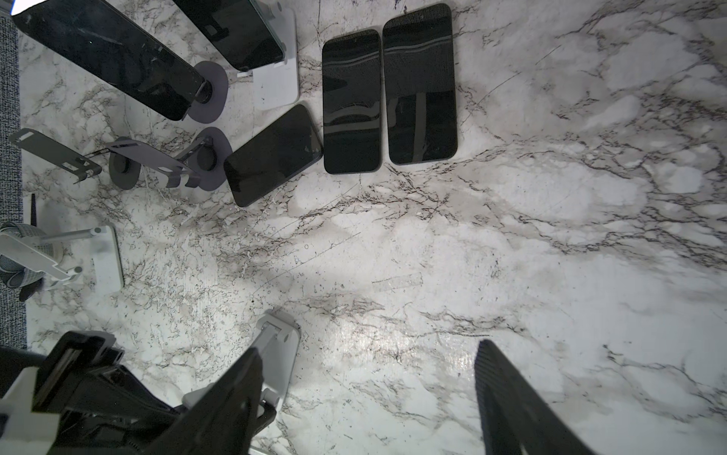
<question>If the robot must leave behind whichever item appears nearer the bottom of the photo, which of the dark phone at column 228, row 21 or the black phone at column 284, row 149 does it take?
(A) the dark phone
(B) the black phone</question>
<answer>(A) the dark phone</answer>
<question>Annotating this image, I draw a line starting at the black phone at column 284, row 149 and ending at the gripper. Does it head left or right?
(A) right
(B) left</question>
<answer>(A) right</answer>
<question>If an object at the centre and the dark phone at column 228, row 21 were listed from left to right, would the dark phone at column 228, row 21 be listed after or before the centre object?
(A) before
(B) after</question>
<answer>(A) before</answer>
